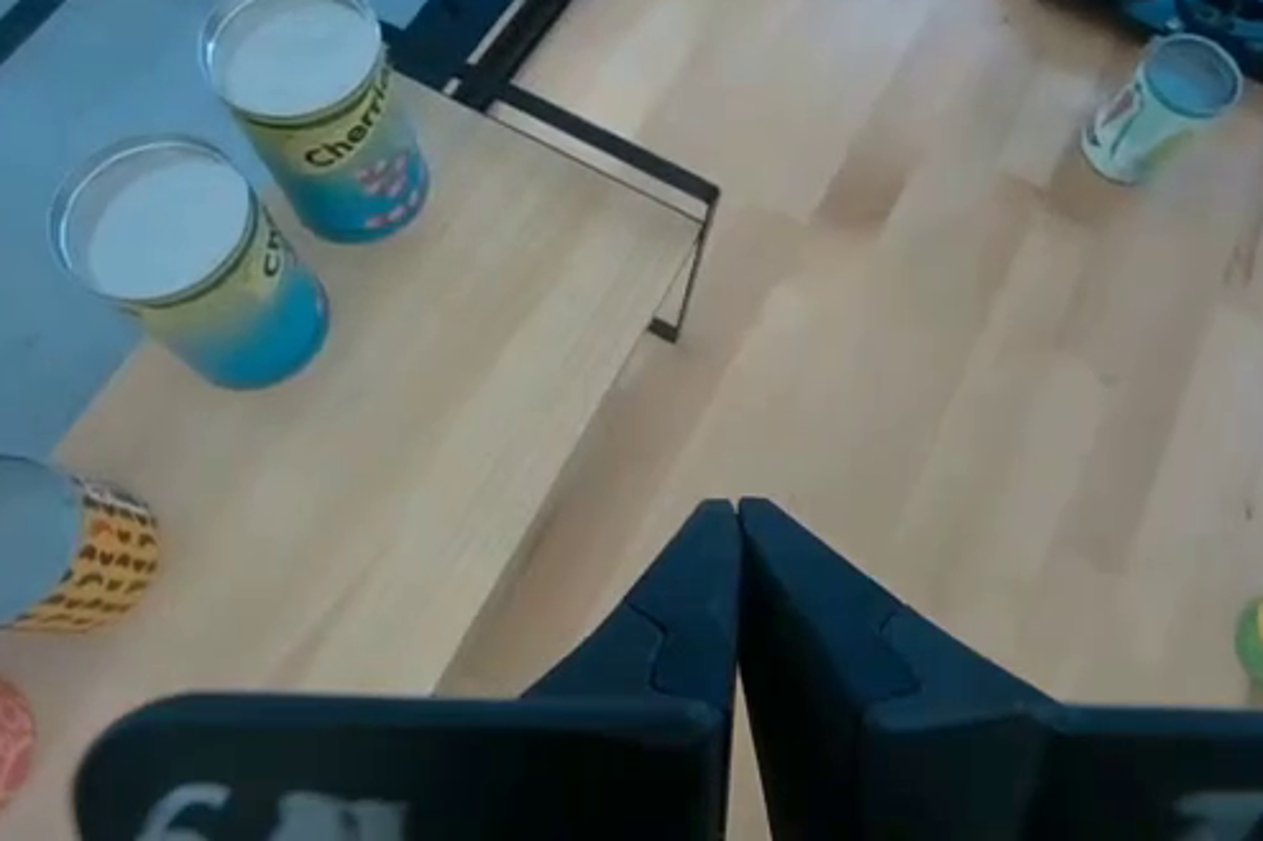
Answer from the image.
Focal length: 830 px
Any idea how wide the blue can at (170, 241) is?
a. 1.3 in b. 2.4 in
b
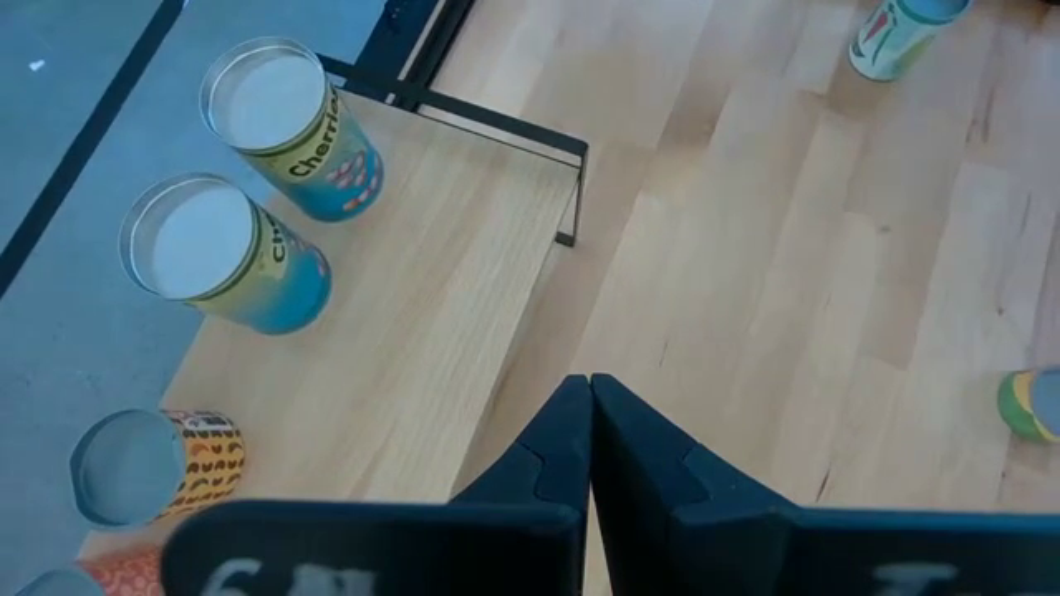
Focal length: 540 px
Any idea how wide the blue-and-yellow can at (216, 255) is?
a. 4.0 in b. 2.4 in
b
